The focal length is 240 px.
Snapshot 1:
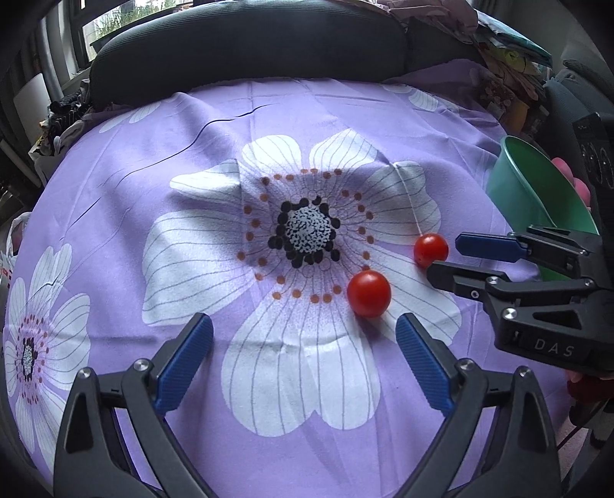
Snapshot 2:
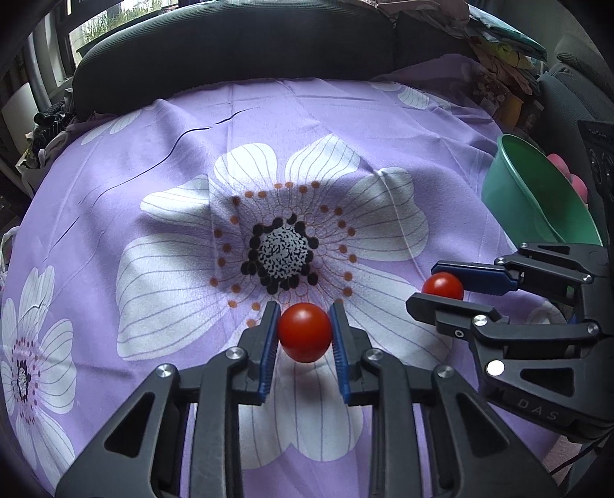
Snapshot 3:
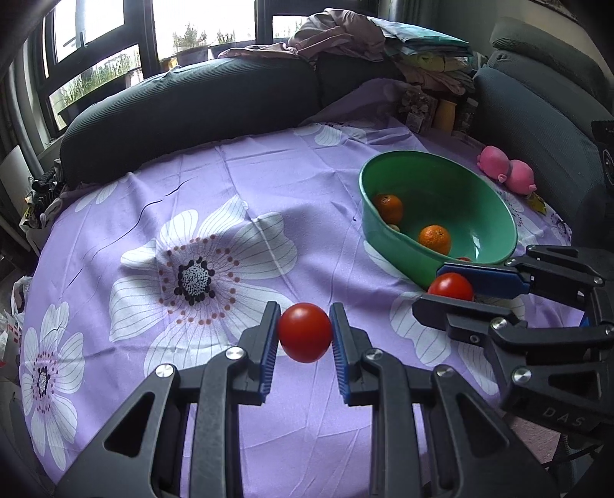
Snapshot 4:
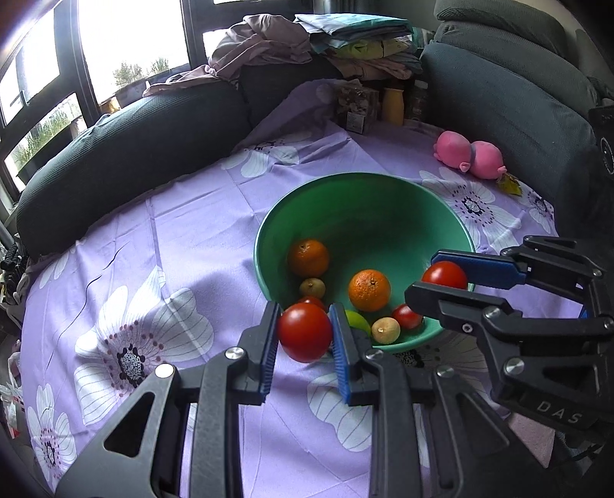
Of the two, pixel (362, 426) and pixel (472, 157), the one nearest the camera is pixel (362, 426).
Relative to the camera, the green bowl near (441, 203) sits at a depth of 22 cm.
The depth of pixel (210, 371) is 7 cm.
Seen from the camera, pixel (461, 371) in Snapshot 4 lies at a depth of 17 cm.
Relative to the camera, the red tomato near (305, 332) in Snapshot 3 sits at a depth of 10 cm.
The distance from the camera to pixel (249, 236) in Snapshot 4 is 31 cm.
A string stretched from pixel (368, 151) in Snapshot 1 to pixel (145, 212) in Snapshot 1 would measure 19 cm.
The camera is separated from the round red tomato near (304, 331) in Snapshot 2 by 10 cm.
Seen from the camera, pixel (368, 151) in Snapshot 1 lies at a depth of 20 cm.
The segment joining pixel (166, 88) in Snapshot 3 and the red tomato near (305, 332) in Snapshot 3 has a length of 61 cm.
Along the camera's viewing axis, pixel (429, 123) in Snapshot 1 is 30 cm out.
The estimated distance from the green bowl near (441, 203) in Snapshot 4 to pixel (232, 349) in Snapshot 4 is 24 cm.
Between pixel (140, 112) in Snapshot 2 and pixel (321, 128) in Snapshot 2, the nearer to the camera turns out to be pixel (321, 128) in Snapshot 2.
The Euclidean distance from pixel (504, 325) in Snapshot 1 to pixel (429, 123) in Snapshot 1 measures 35 cm.
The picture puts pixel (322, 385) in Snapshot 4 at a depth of 16 cm.
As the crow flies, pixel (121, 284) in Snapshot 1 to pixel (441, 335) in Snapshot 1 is 23 cm.
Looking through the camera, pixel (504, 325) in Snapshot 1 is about 7 cm away.
